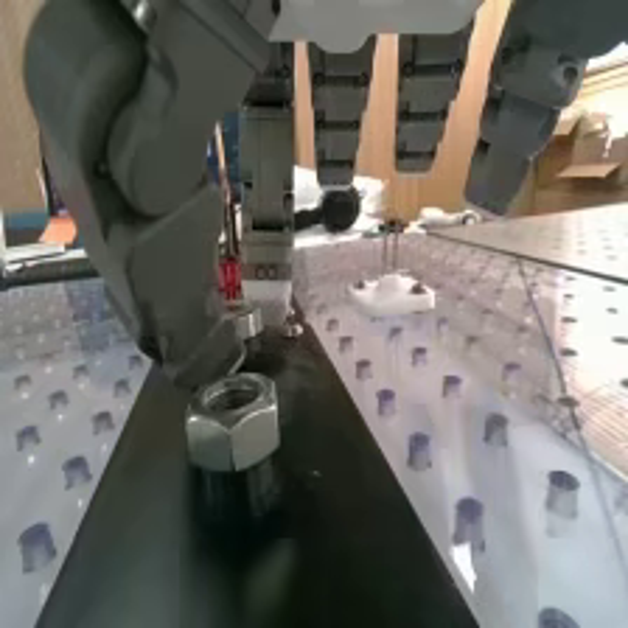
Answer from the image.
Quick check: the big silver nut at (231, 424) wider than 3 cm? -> No
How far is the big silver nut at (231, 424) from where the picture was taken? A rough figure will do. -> 7 cm or so.
